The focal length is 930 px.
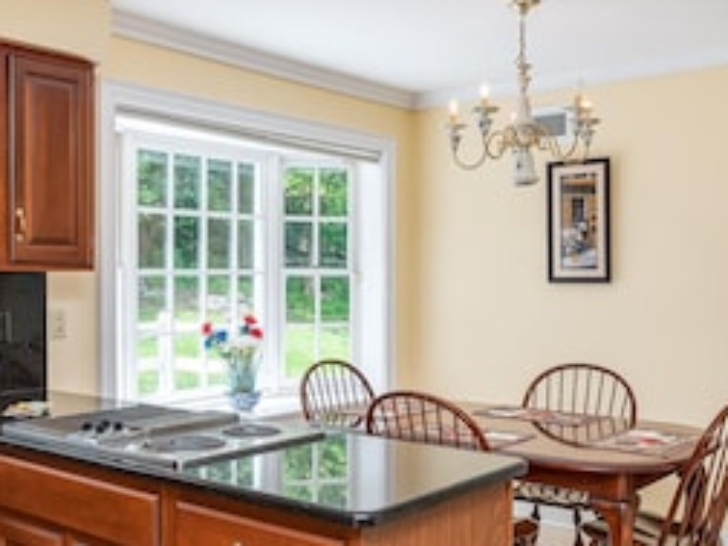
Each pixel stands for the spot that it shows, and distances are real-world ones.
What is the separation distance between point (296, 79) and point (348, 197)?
0.88m

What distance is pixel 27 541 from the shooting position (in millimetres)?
2374

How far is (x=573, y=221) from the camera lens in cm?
482

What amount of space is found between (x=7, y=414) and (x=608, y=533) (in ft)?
6.56

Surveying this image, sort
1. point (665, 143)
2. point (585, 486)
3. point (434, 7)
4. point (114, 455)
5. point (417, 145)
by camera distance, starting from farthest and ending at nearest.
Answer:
point (417, 145)
point (665, 143)
point (434, 7)
point (585, 486)
point (114, 455)

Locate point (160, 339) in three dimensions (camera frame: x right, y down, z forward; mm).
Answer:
(-925, 301, 4154)

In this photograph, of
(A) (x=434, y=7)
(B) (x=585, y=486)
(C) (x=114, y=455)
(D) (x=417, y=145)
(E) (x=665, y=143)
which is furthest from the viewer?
(D) (x=417, y=145)

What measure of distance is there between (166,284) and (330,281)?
45.6 inches

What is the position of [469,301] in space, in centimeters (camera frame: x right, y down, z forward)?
(57, 16, 520)

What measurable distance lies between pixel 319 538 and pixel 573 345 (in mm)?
3294

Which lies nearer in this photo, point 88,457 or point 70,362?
point 88,457

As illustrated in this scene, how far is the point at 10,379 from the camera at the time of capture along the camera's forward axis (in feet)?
10.6

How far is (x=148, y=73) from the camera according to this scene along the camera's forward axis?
3.82 meters

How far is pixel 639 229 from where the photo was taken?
4628 millimetres

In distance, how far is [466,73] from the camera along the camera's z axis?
4.82 meters

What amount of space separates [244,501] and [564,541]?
3009 millimetres

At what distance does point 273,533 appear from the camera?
6.00 feet

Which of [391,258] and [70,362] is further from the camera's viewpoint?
[391,258]

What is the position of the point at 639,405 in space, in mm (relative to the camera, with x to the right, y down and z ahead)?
(1329, 647, 4599)

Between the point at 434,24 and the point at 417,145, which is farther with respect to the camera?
the point at 417,145

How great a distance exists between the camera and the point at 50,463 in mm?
2323

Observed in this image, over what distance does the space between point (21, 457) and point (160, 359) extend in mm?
1749

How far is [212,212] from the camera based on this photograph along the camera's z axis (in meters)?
4.43
